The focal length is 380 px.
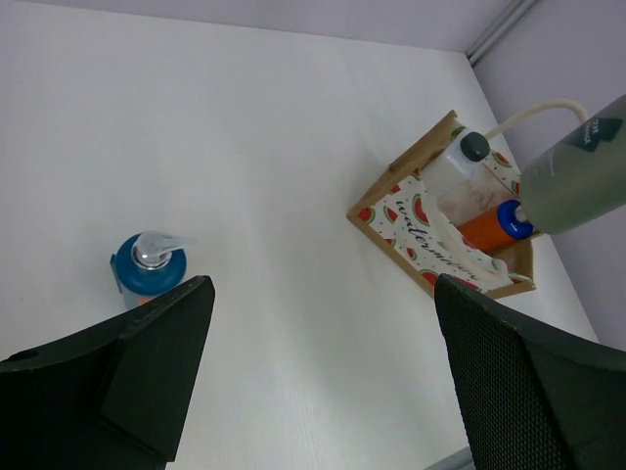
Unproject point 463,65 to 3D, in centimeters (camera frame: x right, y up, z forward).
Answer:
(31.9, 37.5, 83.3)

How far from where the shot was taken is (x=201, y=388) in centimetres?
41.2

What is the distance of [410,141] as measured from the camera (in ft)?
2.229

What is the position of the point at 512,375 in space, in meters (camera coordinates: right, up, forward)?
(0.044, -0.031, 0.085)

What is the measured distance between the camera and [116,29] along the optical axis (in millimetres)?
534

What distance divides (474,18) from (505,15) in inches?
2.64

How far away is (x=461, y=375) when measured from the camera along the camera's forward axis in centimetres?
11.9

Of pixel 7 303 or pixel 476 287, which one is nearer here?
pixel 7 303

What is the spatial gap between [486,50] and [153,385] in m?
0.951

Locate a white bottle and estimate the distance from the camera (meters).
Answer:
[456, 165], 0.459 meters

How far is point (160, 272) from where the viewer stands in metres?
0.304

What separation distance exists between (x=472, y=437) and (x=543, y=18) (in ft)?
2.842

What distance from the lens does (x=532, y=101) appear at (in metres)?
0.763

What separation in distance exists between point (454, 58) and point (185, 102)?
1.975 ft

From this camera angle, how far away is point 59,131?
45.3 cm

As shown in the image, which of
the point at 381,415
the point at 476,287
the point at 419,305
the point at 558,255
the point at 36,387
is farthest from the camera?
the point at 558,255

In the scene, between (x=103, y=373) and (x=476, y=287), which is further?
(x=476, y=287)

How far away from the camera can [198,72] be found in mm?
560
